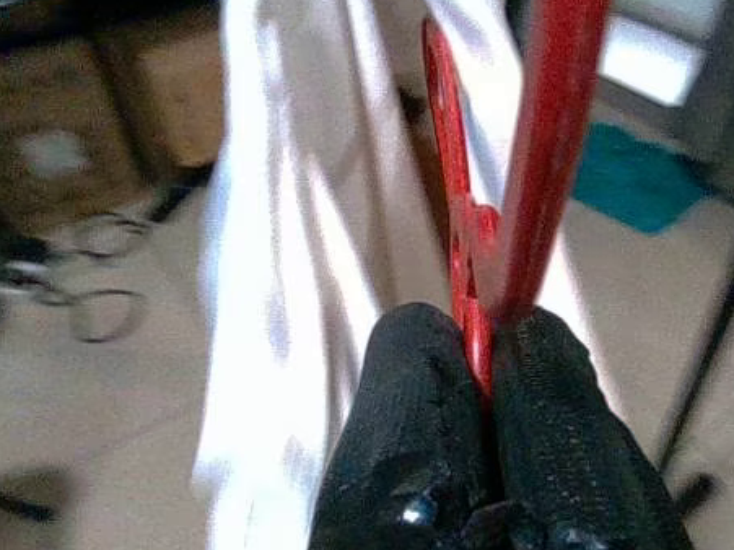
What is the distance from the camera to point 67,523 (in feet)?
3.19

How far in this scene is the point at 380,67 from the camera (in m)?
0.16

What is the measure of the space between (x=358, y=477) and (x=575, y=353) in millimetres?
30

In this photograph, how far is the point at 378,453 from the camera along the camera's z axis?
63 millimetres

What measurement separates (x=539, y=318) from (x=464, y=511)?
3.3 cm

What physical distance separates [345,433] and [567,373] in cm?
2.5

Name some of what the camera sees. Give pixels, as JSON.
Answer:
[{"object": "white garment", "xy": [287, 225]}]

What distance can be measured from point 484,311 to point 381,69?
0.09 meters

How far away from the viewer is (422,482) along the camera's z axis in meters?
0.06

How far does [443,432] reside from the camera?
0.07 metres

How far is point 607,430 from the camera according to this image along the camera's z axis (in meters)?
0.06

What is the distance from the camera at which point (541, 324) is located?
82 mm

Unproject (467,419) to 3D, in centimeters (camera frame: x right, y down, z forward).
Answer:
(1.1, 1.5, 6.8)

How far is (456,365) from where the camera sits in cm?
7.4

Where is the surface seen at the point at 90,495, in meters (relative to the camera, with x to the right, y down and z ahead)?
(-0.403, 0.323, 0.996)
